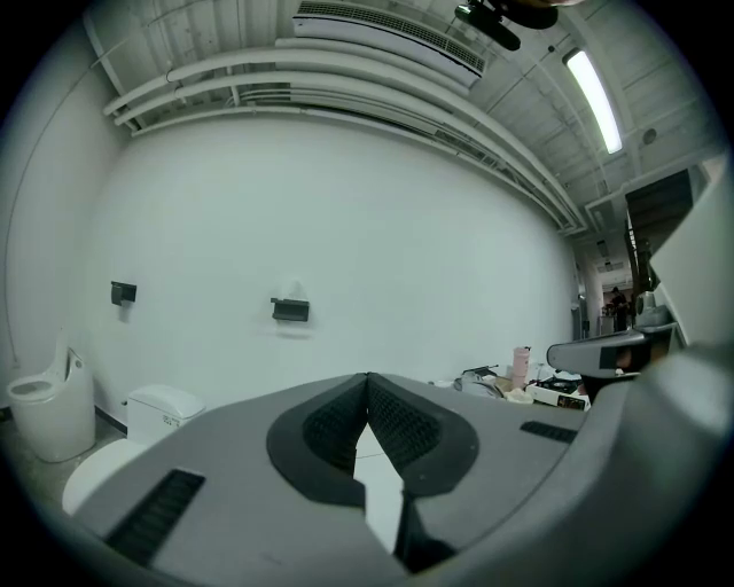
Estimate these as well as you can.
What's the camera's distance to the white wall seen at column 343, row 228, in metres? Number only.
0.949
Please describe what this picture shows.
A wide-angle view past a grey and black gripper shows a room with pale walls, two toilets, dark wall-mounted holders, exposed ceiling pipes and a cluttered surface to the right.
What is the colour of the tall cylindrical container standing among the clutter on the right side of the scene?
Pink
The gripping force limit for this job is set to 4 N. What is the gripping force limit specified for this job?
The gripping force limit for this job is 4 N.
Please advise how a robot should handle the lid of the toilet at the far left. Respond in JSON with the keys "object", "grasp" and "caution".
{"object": "toilet lid", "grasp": "hold the free edge of the lid lightly", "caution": "move it slowly about its hinge and do not let it slam"}
